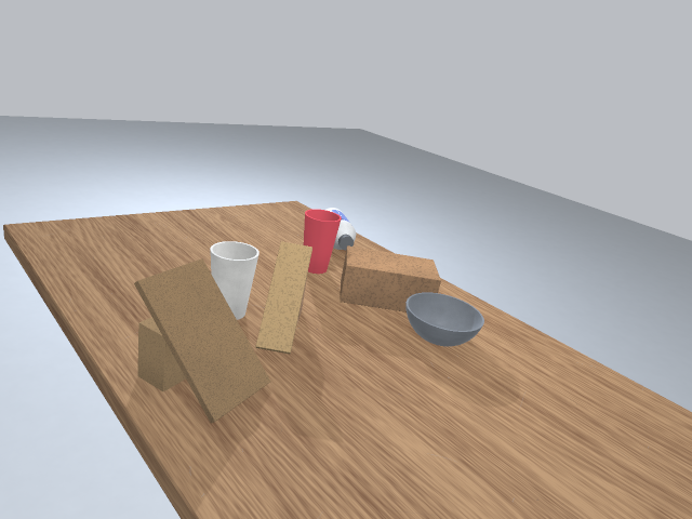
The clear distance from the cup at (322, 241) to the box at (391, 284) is 1.2 inches.
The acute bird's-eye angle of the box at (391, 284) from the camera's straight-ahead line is 87°.
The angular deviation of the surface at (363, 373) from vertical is 90°.
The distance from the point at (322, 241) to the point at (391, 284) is 6.2 inches.
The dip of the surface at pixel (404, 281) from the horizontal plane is 90°.
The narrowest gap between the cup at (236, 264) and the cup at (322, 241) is 6.9 inches.
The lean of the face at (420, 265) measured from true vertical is 90°.
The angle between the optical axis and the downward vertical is 68°.
